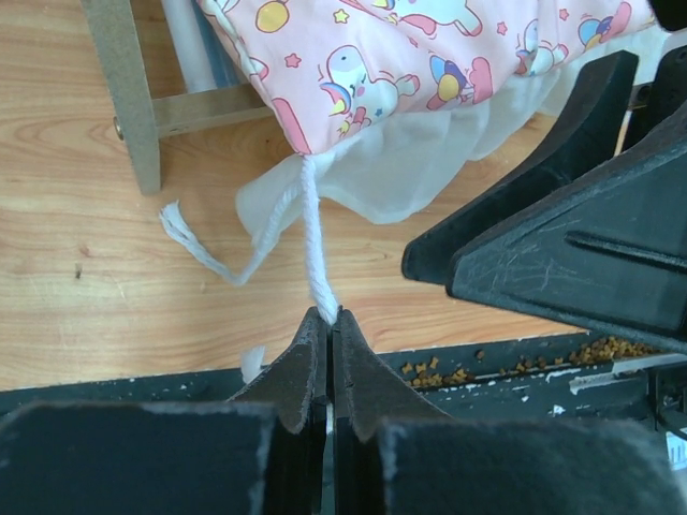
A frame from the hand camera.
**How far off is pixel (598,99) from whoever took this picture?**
about 17.3 centimeters

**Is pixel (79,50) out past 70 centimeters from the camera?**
no

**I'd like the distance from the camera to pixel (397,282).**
about 39.1 centimeters

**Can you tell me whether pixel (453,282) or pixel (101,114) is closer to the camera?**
pixel (453,282)

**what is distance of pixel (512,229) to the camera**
about 12.6 centimeters

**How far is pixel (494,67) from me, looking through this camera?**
about 24.0 centimeters

